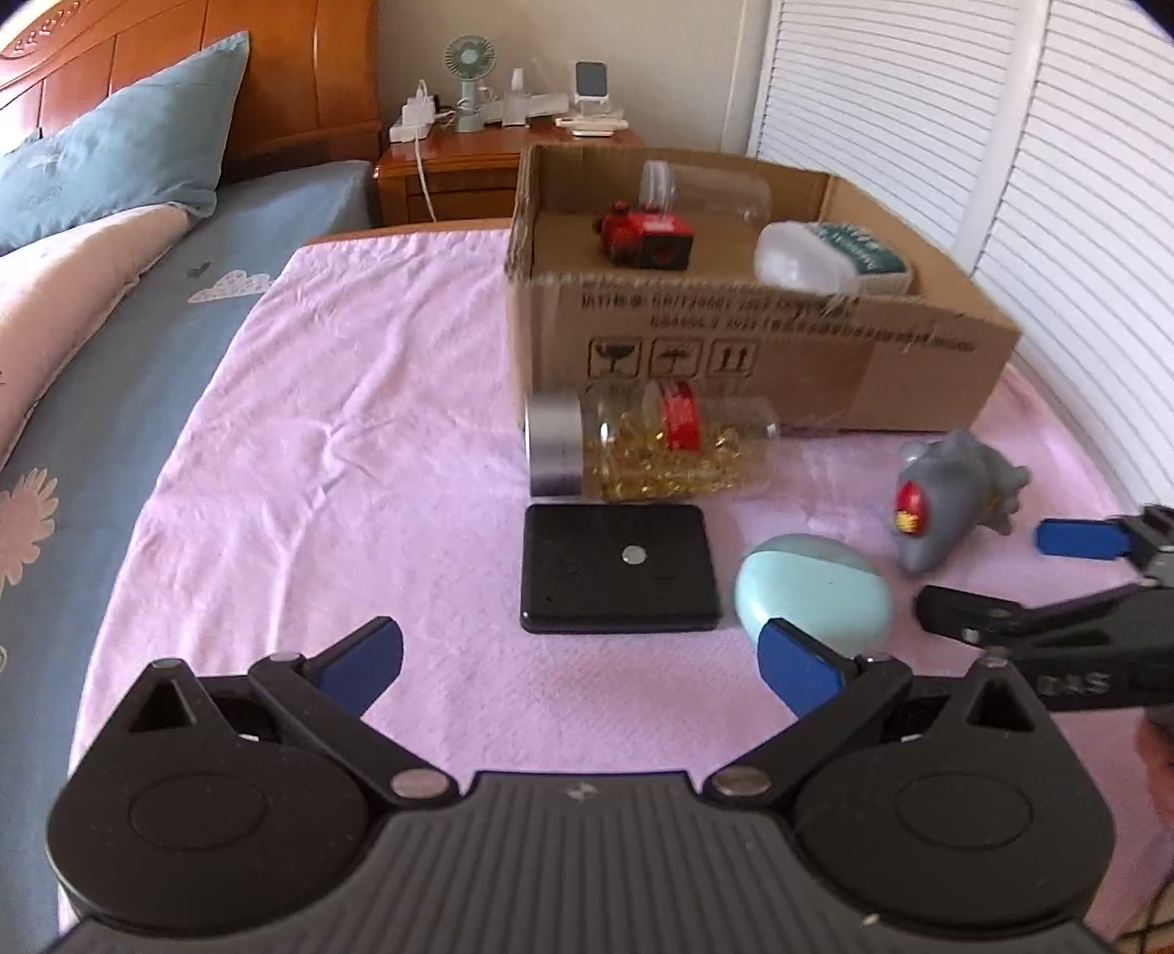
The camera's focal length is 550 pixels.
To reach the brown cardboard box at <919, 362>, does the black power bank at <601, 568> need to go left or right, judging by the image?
right
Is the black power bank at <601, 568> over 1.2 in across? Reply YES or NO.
YES
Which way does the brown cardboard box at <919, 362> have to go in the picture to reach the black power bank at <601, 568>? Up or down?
down
